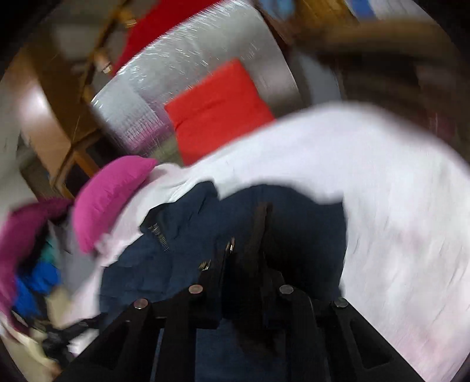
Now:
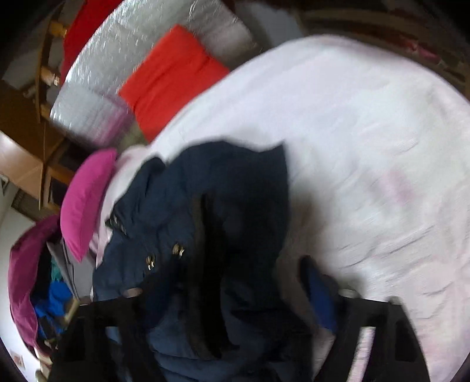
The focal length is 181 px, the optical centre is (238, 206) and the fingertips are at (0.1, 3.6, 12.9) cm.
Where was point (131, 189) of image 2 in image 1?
[181, 202]
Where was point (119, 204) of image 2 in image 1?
[165, 214]
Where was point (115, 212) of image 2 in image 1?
[157, 219]
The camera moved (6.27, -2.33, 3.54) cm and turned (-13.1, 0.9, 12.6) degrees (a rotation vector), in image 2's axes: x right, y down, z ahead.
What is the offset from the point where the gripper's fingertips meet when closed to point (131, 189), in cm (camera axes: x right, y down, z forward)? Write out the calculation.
Match in image 1: (181, 202)
Lens distortion: too large to triangulate
Estimated depth ≈ 24.7 cm
Right of the camera ≈ -16.8 cm
Down from the camera ≈ -2.8 cm
From the fingertips = (right, down, depth) − fingertips = (-16.8, -2.8, 24.7) − (0.1, 3.6, 12.9) = (-16.9, -6.4, 11.8) cm
Between the fingers? no
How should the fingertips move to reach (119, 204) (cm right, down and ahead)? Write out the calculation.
Match in image 1: (165, 214)
Lens distortion: too large to triangulate
Estimated depth ≈ 25.1 cm
Right of the camera ≈ -19.5 cm
Down from the camera ≈ -0.3 cm
From the fingertips = (right, down, depth) − fingertips = (-19.5, -0.3, 25.1) − (0.1, 3.6, 12.9) = (-19.6, -3.9, 12.2) cm
Between the fingers? no
